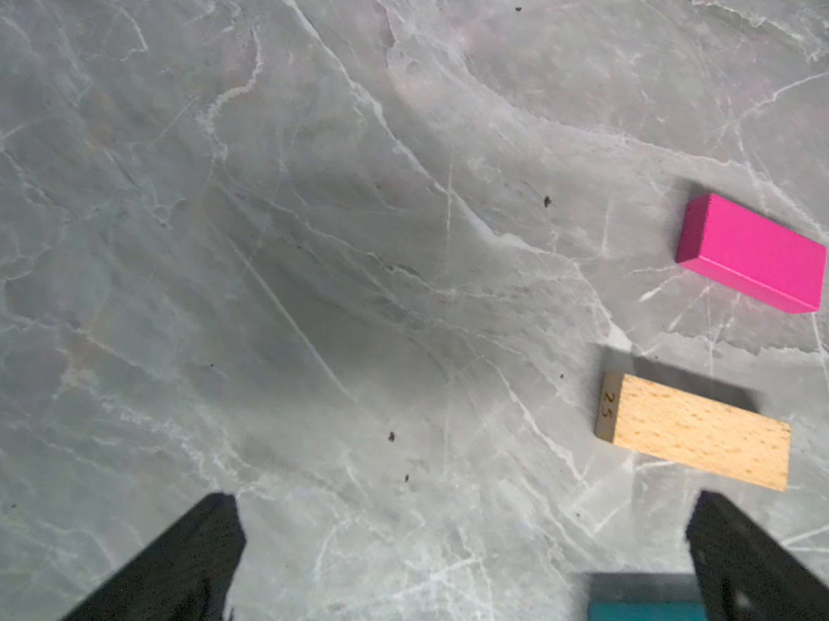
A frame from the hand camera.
distance from the tan block at <660, 420> to the magenta block at <735, 249> (cm) ... 7.4
length of the tan block at <660, 420> (cm) ... 7.8
